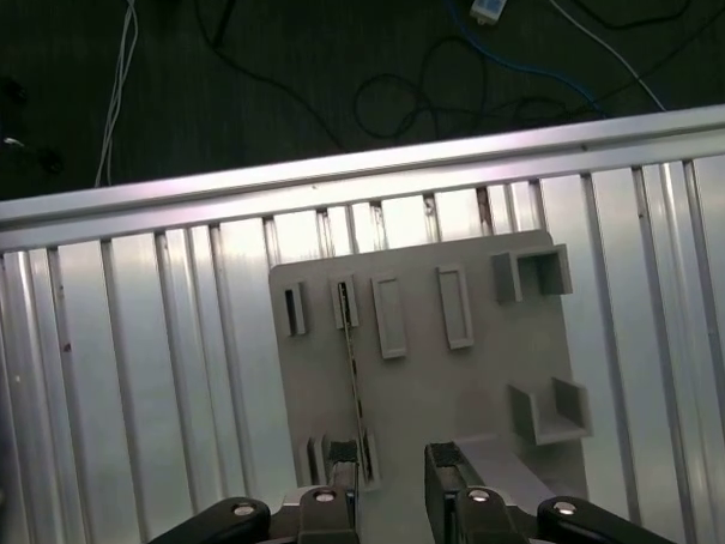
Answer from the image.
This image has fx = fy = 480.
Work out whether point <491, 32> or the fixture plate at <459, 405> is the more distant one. point <491, 32>
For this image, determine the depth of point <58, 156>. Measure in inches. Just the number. 46.8
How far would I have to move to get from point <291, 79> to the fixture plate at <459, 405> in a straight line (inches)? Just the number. 42.1
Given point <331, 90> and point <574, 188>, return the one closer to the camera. point <574, 188>
